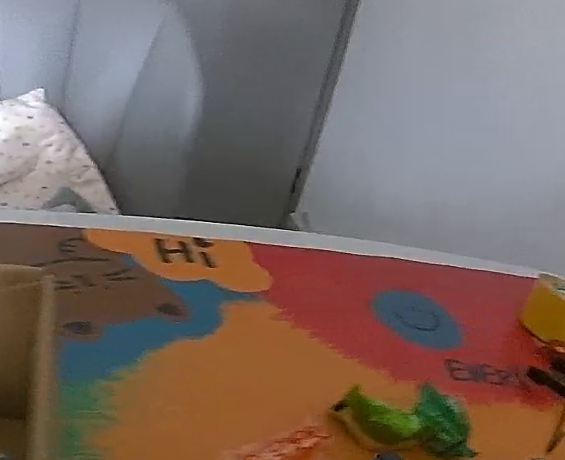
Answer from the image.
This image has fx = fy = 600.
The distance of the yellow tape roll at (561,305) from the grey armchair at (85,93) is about 0.835 metres.
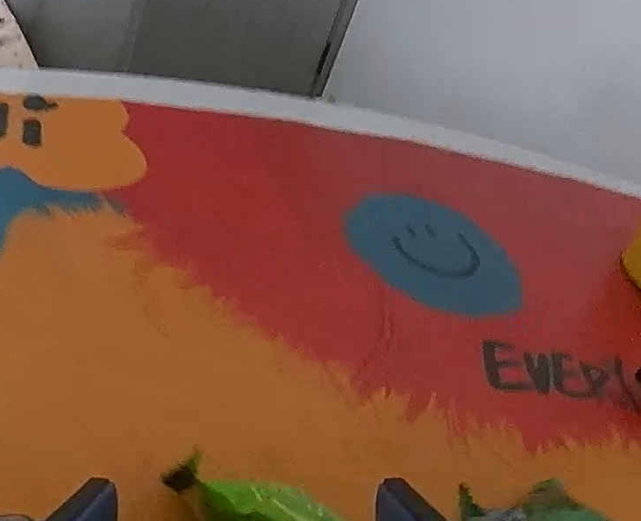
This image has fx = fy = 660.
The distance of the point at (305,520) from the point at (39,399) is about 0.090 metres.
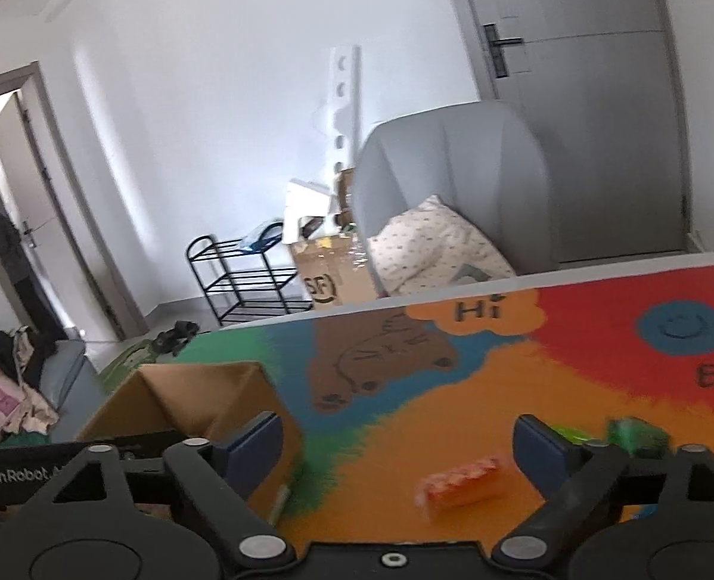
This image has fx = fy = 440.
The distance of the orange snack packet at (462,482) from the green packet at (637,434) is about 0.117 metres.
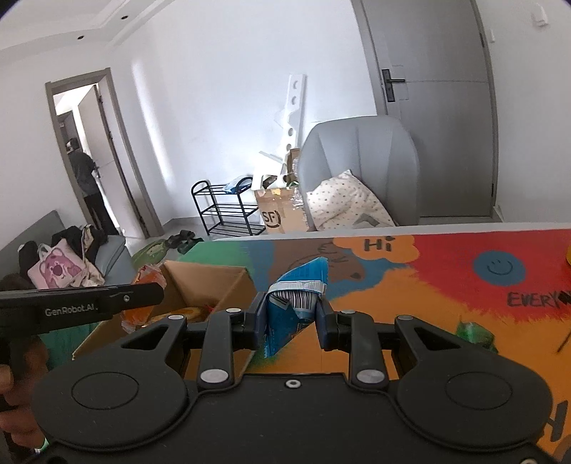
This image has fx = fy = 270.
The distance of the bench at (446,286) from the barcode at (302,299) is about 0.299 metres.
